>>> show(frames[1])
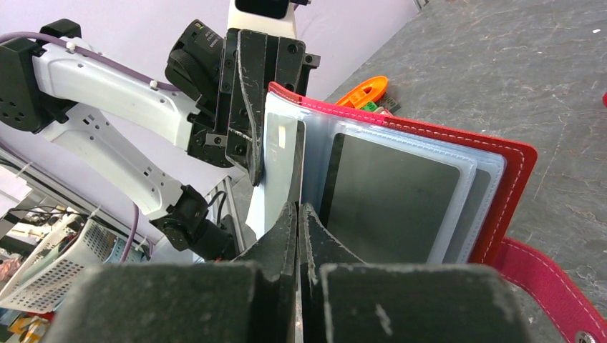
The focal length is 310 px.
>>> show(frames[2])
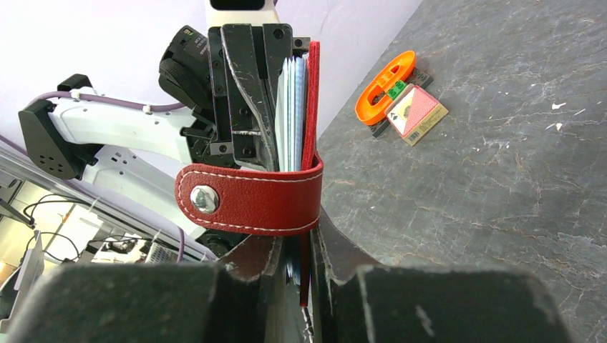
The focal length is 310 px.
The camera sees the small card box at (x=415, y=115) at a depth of 17 inches.
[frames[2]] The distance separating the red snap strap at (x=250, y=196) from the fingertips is 2 inches.
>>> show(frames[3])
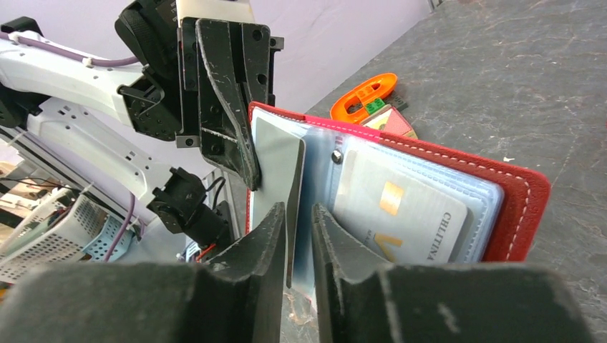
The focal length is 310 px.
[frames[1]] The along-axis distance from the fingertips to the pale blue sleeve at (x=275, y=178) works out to 1 inch.
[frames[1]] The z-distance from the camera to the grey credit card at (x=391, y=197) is 5 inches.
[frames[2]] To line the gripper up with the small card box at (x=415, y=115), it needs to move 6 inches to the right.
